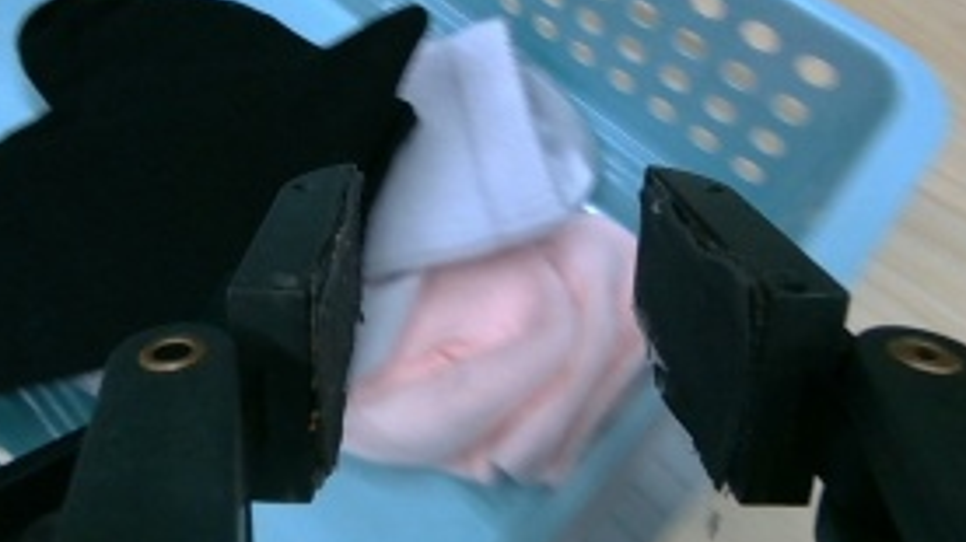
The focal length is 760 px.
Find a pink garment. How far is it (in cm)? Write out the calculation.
Position in the image: (498, 382)
Endpoints: (434, 466), (603, 217)
Size in pixels = √((603 − 434)² + (466 − 217)²) = 301 px
Physical size ≈ 8.3 cm
Depth = focal length × physical size ÷ size in pixels = 760 × 8.3 ÷ 301 = 21.0 cm
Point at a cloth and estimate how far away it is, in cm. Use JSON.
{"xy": [85, 232], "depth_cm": 19.7}
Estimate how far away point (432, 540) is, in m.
0.198
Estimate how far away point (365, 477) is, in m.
0.206
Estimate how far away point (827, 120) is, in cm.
18.0
